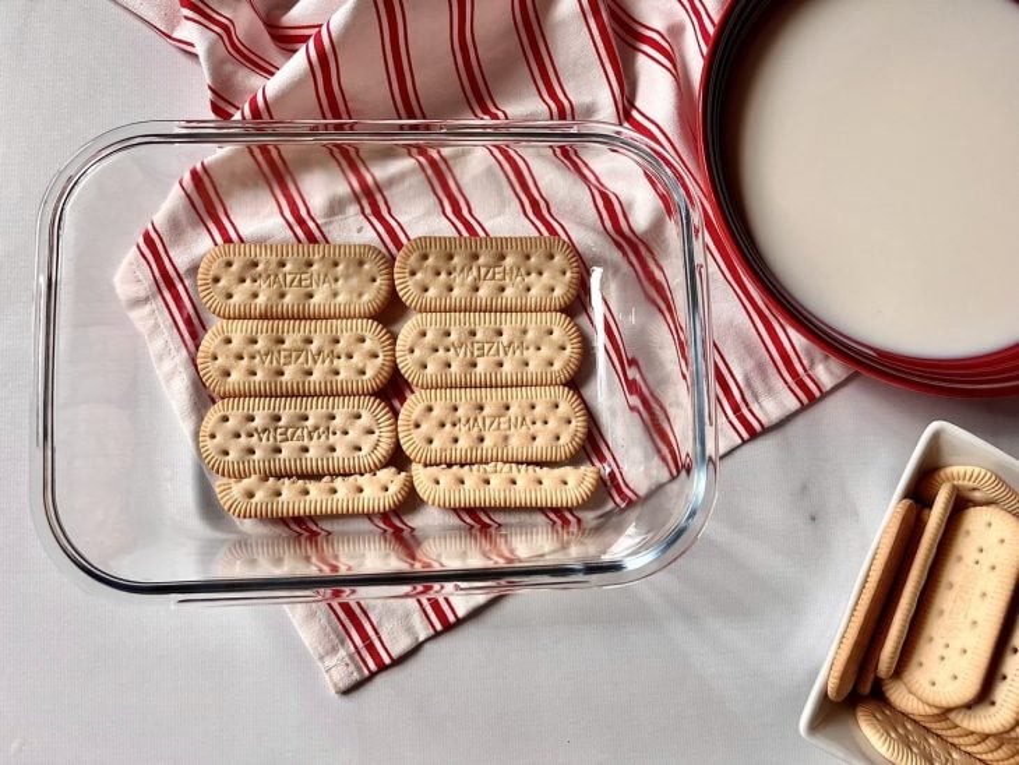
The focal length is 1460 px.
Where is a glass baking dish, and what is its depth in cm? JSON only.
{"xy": [377, 200], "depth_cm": 45.7}
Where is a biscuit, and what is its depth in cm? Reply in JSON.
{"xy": [870, 600], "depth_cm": 41.8}
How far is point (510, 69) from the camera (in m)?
0.453
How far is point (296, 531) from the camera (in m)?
0.445
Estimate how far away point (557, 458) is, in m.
0.451
